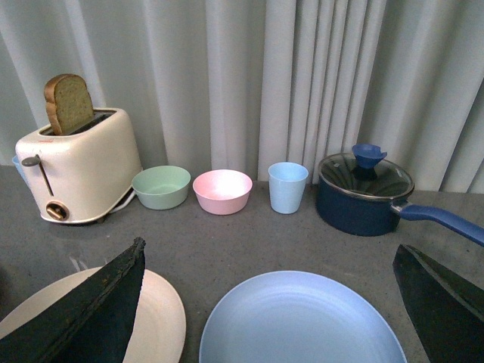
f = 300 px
Prompt: Can you tell me whether the dark blue lidded pot at [367, 193] or the cream-beige plate at [162, 318] is farther from the gripper's fingertips?
Response: The dark blue lidded pot

Prompt: Which way must the light blue plate at [302, 321] move to reach the cream-beige plate at [162, 318], left or right?
Response: Left

Prompt: Down or up in the picture: which way must the dark blue lidded pot at [367, 193] go to end up at the light blue plate at [302, 321]?
Response: Down

